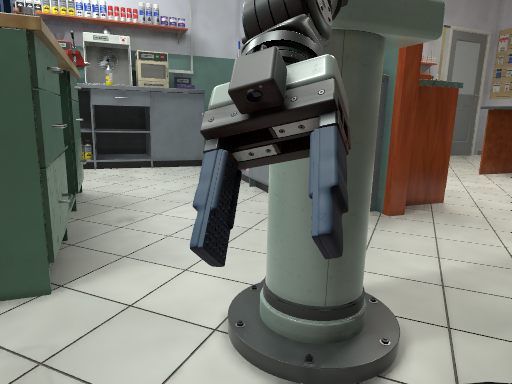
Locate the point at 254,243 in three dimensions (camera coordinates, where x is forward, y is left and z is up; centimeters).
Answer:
(175.4, 0.7, -24.5)

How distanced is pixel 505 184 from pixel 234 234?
10.115 ft

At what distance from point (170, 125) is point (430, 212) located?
276.2 cm

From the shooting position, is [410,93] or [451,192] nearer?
[410,93]

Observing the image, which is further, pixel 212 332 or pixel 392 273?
pixel 392 273

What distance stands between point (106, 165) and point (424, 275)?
11.174ft

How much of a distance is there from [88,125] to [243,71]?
177.19 inches

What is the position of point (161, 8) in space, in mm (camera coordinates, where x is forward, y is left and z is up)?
(4297, 1104, 2143)

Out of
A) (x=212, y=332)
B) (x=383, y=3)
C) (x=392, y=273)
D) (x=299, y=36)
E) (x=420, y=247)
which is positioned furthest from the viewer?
(x=420, y=247)

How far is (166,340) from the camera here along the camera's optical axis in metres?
0.988

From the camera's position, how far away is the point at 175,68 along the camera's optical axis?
4484 millimetres

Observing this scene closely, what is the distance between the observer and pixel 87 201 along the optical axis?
249.2 centimetres

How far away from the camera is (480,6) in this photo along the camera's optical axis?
6.034m

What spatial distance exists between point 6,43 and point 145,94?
2.922 m

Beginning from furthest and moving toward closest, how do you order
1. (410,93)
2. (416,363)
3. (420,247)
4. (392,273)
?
(410,93)
(420,247)
(392,273)
(416,363)

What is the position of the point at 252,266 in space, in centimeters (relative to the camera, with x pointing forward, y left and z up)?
(148.6, 1.4, -30.1)

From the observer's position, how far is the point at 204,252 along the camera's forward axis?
215 mm

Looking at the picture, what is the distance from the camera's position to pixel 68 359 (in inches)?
35.53

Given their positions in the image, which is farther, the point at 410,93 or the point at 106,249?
the point at 410,93

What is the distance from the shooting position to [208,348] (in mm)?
959

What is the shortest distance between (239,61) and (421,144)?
257.0 cm

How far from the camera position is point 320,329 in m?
0.906

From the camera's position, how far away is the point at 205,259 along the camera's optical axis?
0.224 m
